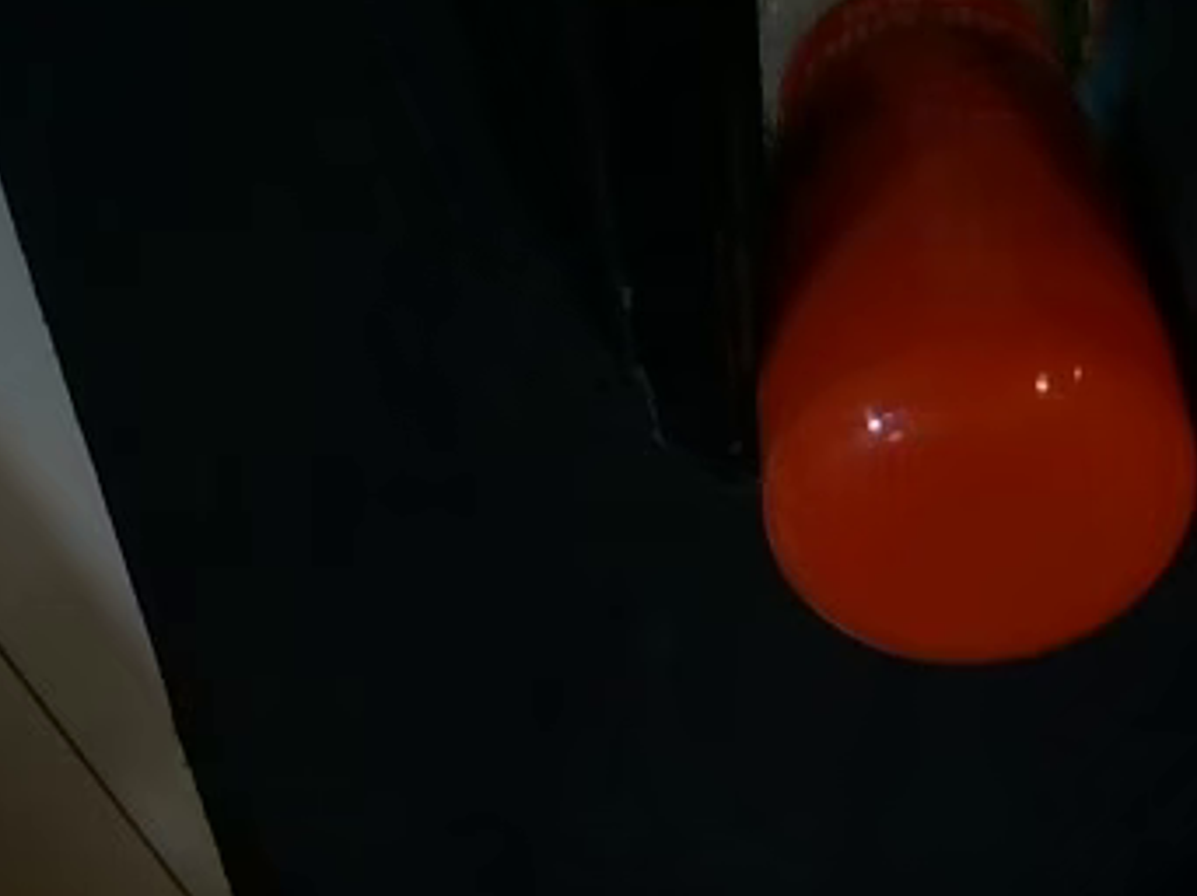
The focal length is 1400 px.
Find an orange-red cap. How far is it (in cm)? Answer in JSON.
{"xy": [971, 404], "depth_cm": 7.0}
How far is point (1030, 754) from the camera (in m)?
0.65
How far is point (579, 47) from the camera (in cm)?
6.3
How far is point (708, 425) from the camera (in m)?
0.08
